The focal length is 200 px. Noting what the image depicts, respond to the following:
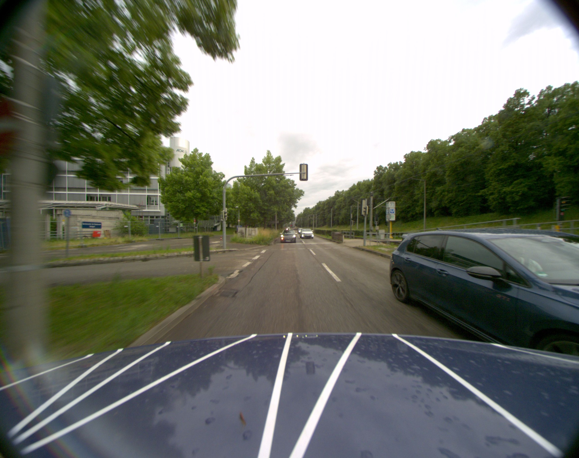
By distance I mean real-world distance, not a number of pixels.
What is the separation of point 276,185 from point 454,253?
2258 centimetres

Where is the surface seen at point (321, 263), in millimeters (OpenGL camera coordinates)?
(1448, -1512, -9461)

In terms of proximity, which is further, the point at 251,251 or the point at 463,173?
the point at 463,173

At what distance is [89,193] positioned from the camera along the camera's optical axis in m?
43.4

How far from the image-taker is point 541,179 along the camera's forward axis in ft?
85.2

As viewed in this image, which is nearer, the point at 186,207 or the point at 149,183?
the point at 149,183

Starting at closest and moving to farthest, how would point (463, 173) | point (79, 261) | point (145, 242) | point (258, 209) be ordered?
point (79, 261), point (145, 242), point (258, 209), point (463, 173)

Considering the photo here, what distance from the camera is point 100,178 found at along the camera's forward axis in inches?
197

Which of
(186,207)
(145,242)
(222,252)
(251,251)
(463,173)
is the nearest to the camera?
(222,252)

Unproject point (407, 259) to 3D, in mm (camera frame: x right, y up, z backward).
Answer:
(2528, -620, -4405)

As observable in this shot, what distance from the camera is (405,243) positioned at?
4.24 m

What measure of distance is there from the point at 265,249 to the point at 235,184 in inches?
496

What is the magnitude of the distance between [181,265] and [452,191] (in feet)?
147

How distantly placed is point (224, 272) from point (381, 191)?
64049 mm

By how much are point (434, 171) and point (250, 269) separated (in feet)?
148

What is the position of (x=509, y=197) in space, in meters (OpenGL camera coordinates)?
(29.30, 4.52, -27.23)

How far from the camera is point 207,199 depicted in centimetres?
3154

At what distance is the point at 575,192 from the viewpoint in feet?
73.9

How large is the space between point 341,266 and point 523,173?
3562 centimetres

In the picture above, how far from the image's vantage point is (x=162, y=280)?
6908 millimetres

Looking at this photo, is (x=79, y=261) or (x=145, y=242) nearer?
(x=79, y=261)

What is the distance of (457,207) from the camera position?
36154 mm

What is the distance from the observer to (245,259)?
453 inches
